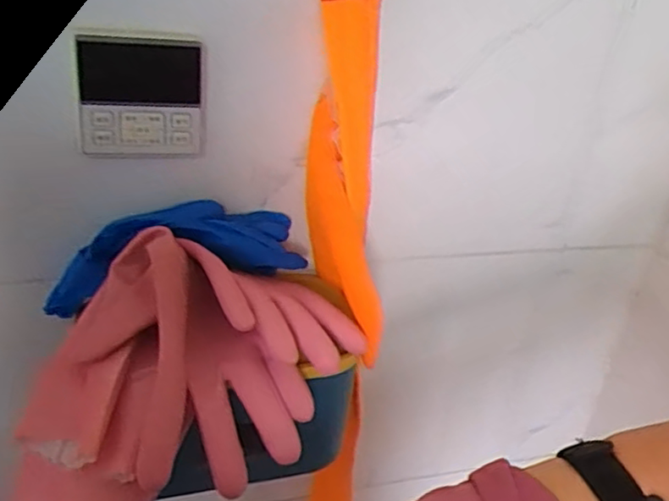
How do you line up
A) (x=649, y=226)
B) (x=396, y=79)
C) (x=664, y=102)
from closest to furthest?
(x=396, y=79) → (x=664, y=102) → (x=649, y=226)

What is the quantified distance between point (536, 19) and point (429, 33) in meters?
0.087

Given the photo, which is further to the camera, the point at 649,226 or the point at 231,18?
the point at 649,226

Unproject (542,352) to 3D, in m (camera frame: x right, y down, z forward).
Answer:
(0.221, 0.109, 0.688)

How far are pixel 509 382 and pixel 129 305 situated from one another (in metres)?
0.438

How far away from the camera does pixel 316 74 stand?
46.7 centimetres

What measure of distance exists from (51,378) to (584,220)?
49.3 cm

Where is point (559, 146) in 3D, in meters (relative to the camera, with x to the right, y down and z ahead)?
(0.205, -0.095, 0.591)

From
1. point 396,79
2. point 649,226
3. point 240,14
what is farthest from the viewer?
point 649,226

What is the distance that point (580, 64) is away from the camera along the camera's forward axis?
0.553 metres

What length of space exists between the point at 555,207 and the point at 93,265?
420mm

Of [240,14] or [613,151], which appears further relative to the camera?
[613,151]

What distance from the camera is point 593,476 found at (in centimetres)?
31.9

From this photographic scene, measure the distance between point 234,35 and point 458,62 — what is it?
0.602 feet

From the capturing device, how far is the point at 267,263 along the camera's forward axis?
0.513 meters

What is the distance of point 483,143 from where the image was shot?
568 millimetres

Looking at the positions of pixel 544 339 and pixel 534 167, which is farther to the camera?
pixel 544 339

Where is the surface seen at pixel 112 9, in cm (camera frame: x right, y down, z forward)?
(-13.6, -14.8, 39.6)

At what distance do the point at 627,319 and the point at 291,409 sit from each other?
409mm

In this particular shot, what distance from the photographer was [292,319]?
1.530ft

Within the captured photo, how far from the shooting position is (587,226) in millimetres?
640

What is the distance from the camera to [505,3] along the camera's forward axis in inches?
19.21

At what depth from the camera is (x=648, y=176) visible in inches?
24.55
